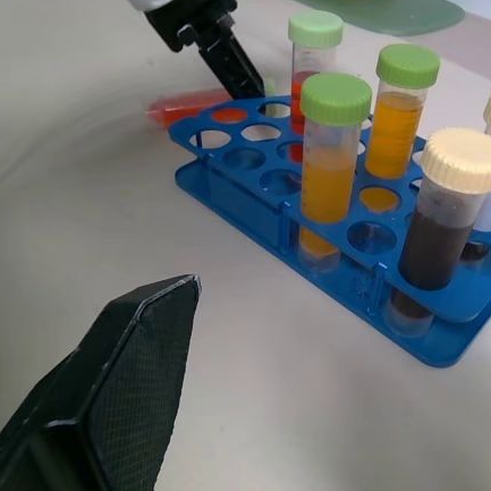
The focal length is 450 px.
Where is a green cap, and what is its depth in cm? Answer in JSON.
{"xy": [336, 98], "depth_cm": 20.6}
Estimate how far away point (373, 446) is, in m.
0.208
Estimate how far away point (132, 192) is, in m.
0.328
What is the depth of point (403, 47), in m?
0.255
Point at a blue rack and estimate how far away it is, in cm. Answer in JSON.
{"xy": [245, 179], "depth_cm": 27.6}
